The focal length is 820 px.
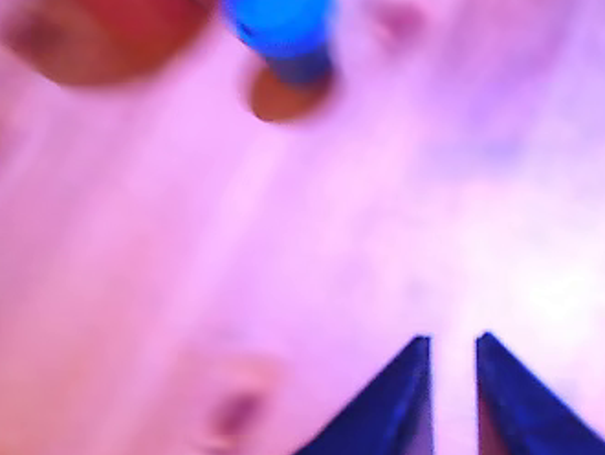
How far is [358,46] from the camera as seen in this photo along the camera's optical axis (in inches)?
11.73

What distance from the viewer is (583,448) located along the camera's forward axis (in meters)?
0.088

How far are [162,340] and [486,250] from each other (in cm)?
10.6

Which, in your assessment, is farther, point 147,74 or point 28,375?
point 147,74

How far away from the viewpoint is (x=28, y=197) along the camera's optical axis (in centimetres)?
29.6

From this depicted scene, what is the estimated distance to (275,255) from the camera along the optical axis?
0.275 meters

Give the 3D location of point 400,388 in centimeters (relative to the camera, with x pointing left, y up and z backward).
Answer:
(-1.3, -2.1, -10.8)

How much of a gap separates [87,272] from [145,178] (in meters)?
0.036

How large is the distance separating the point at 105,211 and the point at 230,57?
72mm

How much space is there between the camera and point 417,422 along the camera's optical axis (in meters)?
0.103

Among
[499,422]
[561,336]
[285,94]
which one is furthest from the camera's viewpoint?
[285,94]

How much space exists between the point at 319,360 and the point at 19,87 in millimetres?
150

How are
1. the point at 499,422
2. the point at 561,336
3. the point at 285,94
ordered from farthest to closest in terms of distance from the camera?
the point at 285,94, the point at 561,336, the point at 499,422

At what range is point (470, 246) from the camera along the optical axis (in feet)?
0.869

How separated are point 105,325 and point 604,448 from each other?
20.9 centimetres

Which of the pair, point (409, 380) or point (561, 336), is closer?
point (409, 380)

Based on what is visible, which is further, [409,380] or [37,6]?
[37,6]

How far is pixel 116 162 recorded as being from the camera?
295mm

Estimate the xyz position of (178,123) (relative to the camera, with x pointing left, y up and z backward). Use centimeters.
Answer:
(4.3, 3.7, -29.8)

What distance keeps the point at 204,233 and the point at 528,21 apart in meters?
0.138

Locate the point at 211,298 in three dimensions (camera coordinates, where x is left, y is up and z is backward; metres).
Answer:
(0.028, -0.022, -0.273)

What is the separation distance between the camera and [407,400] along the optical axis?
104 mm

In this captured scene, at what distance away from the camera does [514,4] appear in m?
0.294
